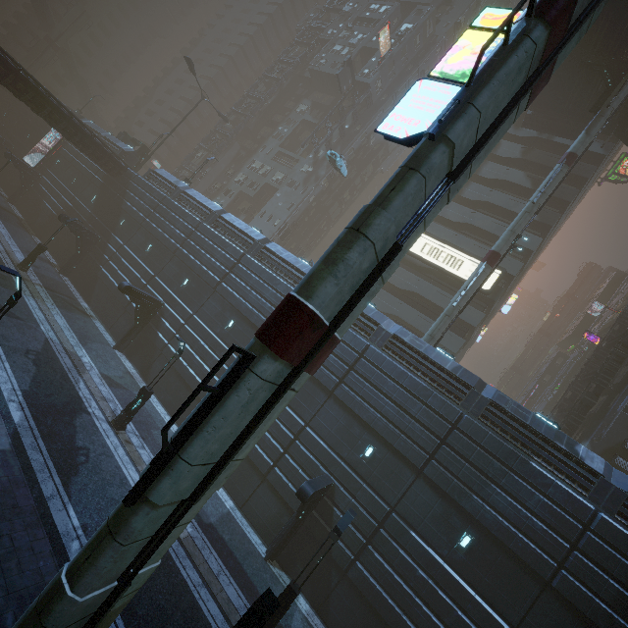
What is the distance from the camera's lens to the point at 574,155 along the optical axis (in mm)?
21453

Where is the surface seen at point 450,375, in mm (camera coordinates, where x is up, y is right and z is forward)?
(-3336, 7445, 17078)

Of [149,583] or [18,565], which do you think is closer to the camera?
[18,565]

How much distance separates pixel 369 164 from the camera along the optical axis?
4941 centimetres

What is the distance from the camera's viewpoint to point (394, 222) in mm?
6480

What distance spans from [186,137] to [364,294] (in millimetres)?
72041

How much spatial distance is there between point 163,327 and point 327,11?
202 feet

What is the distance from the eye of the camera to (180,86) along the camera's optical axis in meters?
63.6

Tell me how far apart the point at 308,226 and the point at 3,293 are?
1444 inches

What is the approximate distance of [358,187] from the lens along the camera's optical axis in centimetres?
5147

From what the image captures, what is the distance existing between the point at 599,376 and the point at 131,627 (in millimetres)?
32276

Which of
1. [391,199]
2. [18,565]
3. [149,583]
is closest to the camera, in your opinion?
[391,199]

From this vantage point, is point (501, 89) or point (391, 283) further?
point (391, 283)

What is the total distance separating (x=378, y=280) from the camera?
742 centimetres

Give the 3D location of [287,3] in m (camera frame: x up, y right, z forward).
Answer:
(62.87, -5.46, 63.56)

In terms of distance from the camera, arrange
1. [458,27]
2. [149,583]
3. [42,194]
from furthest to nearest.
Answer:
[458,27] → [42,194] → [149,583]

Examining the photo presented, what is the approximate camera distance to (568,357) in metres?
43.6

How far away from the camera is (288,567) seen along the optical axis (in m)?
16.0

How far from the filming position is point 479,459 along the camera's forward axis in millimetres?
14906

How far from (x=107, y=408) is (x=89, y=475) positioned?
513 cm

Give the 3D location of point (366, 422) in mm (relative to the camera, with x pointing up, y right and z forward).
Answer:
(-5881, 2847, 17031)

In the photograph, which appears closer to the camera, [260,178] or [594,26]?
[594,26]

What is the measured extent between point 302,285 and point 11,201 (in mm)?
49557
